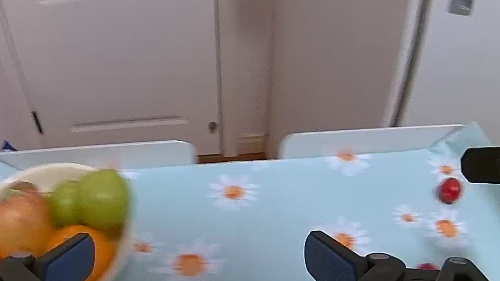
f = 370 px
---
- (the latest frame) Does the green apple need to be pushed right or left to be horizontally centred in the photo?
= right
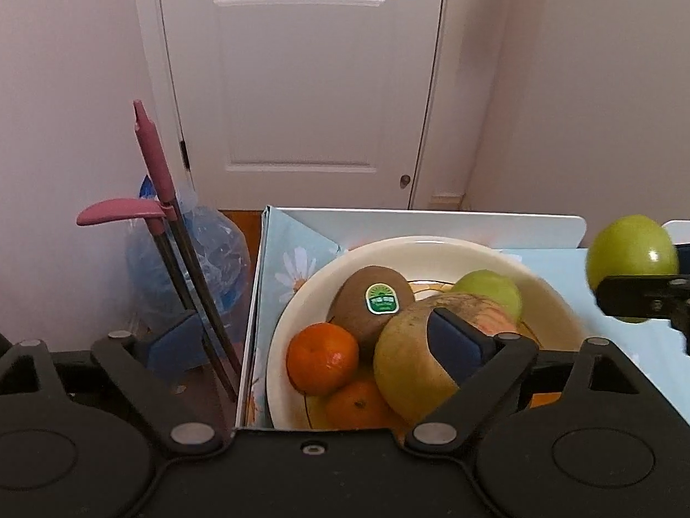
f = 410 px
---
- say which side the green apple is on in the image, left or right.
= right
